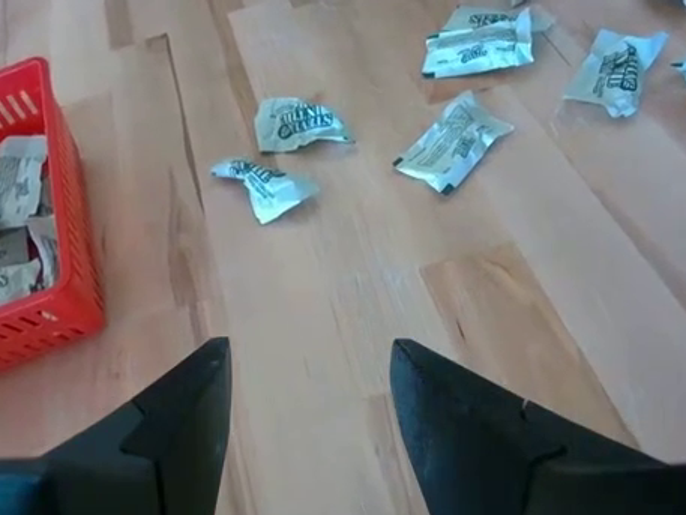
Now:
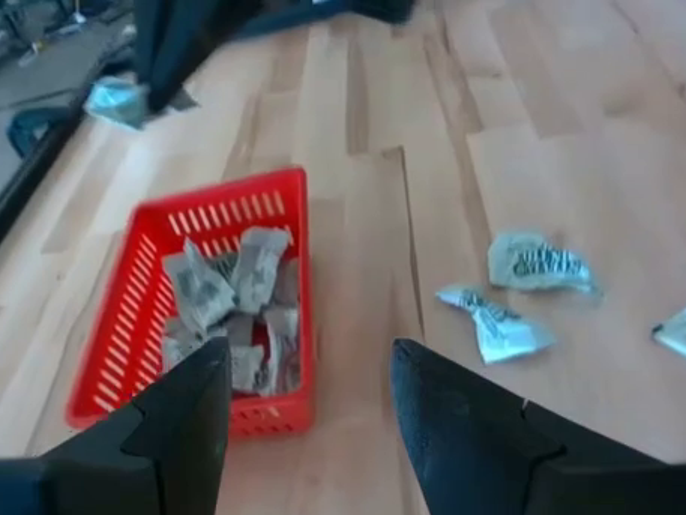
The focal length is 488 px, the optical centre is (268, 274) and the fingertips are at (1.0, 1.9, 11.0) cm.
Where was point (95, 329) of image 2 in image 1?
out of view
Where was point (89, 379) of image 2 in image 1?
out of view
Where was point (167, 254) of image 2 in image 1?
out of view
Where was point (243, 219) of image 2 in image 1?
out of view
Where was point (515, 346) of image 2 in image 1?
[283, 202]
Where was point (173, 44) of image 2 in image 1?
out of view
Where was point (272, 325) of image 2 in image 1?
[36, 231]
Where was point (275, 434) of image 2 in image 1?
[67, 342]
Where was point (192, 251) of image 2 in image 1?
out of view
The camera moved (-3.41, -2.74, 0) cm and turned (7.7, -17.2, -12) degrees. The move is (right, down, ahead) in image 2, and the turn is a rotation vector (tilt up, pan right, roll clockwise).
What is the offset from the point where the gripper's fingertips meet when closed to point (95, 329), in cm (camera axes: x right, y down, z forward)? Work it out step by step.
In image 1: out of view, so can't triangulate
Estimated depth ≈ 24.4 cm
Right of the camera = (x - centre x) * depth / focal length = (95 - 268) * 24.4 / 488 = -8.7 cm
Down from the camera = (y - centre y) * depth / focal length = (329 - 274) * 24.4 / 488 = 2.8 cm
Offset = (right, down, depth) - fingertips = (-8.7, 2.8, 24.4) - (1.0, 1.9, 11.0) = (-9.7, 0.9, 13.4) cm
Between the fingers? no
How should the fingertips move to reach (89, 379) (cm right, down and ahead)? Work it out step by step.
In image 1: out of view, so can't triangulate
Estimated depth ≈ 23.0 cm
Right of the camera = (x - centre x) * depth / focal length = (89 - 268) * 23.0 / 488 = -8.4 cm
Down from the camera = (y - centre y) * depth / focal length = (379 - 274) * 23.0 / 488 = 4.9 cm
Offset = (right, down, depth) - fingertips = (-8.4, 4.9, 23.0) - (1.0, 1.9, 11.0) = (-9.4, 3.0, 12.0) cm
Between the fingers? no
